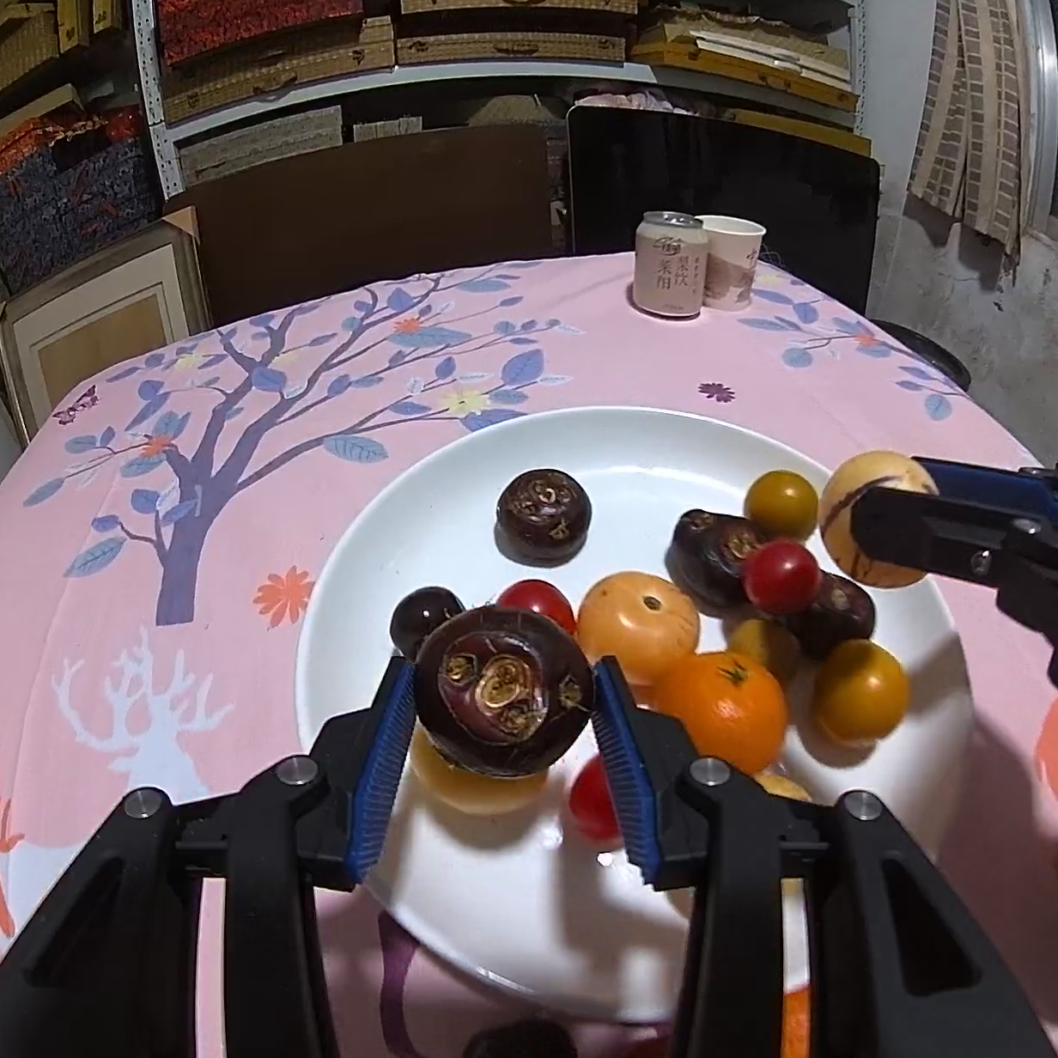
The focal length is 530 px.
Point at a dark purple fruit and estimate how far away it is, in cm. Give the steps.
Location: (501, 683)
Edges: (415, 692), (592, 692)
Apparent span = 592 - 415 = 177 px
Real span ≈ 3.9 cm
Depth = focal length * real span / apparent span = 530 * 3.9 / 177 = 11.7 cm
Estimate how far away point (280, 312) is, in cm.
48.2
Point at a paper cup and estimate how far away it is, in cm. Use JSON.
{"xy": [735, 241], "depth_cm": 38.3}
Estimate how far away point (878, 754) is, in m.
0.151
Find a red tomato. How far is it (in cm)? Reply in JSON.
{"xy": [783, 570], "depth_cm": 17.0}
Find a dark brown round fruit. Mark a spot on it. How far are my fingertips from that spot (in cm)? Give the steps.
Where the fingertips would meet: at (501, 679), depth ≈ 13.1 cm
Dark brown round fruit: at (544, 508), depth ≈ 21.8 cm
Ahead = object depth - fingertip depth = 21.8 - 13.1 = 8.7 cm
Right of the fingertips ≈ 1.8 cm
Down from the fingertips ≈ -4.9 cm
Total distance = sqrt(ahead^2 + right^2 + down^2) = sqrt(8.7^2 + 1.8^2 + (-4.9)^2) = 10.1 cm
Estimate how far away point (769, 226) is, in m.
1.078
